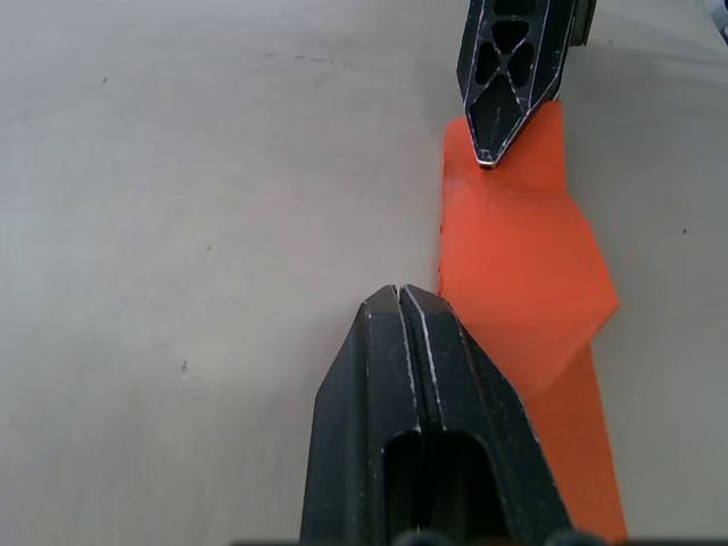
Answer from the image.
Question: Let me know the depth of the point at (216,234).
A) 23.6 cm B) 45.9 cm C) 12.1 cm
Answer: C

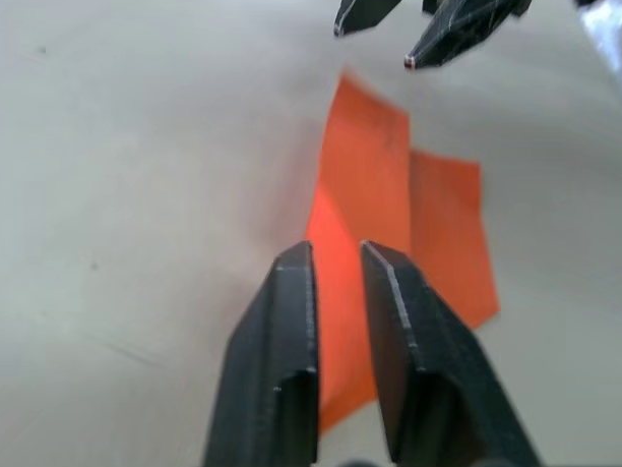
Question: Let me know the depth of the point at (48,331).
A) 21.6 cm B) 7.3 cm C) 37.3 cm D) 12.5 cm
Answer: D

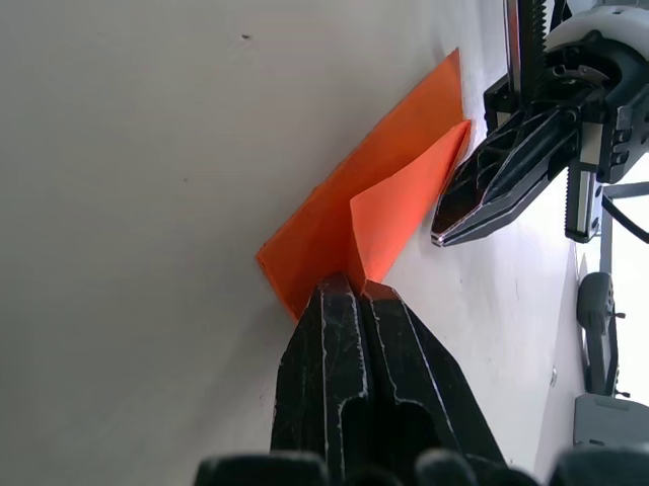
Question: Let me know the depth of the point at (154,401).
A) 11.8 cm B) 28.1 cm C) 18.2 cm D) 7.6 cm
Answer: D

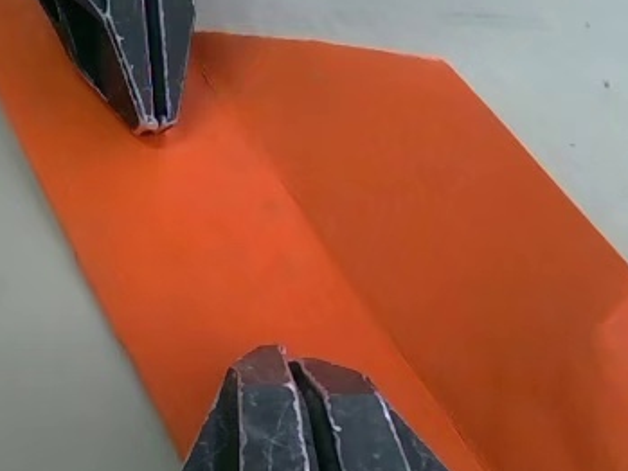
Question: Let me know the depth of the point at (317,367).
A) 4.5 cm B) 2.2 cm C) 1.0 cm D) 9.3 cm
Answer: D

